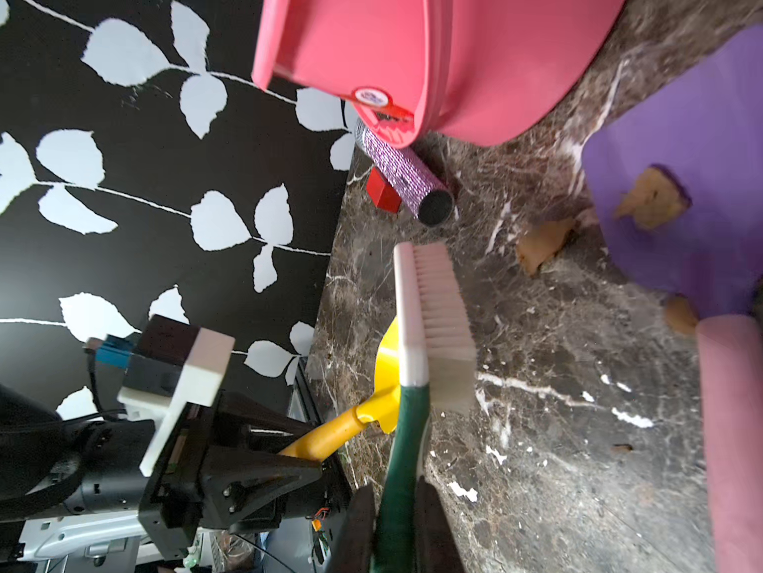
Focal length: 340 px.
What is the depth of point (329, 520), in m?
0.433
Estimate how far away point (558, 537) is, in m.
0.182
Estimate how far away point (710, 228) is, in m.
0.139
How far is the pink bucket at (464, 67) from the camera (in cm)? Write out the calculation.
Physical size ≈ 19.1 cm
Edge pixels: (252, 72), (582, 72)
Apparent size = 582 - 252 = 330 px
Depth = focal length * physical size / apparent size = 340 * 19.1 / 330 = 19.7 cm
